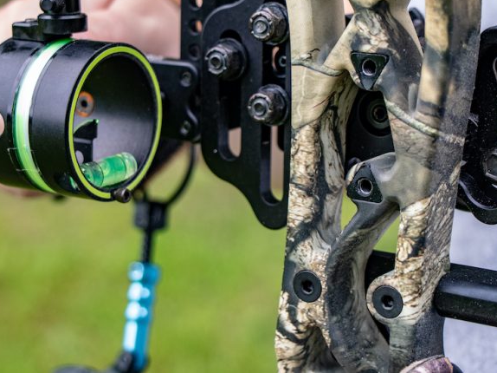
Can you estimate how far the blue anodized part @ 139,311 is from the green bubble level @ 110,170?

The 3D distance between the green bubble level @ 110,170 and the blue anodized part @ 139,311 comes to 3.9 inches.

The mounting bolt @ 269,106 — how wide is it in reality?

Width-wise, the mounting bolt @ 269,106 comes in at 0.5 inches.

The length of the blue anodized part is what?

The longest measurement of the blue anodized part is around 1.6 inches.

What's the spatial distance between the mounting bolt @ 269,106 and the green sight ring @ 67,117?

The direct distance between the mounting bolt @ 269,106 and the green sight ring @ 67,117 works out to 2.3 inches.

Width across the green bubble level @ 110,170, please.

In reality, the green bubble level @ 110,170 is 0.4 inches wide.

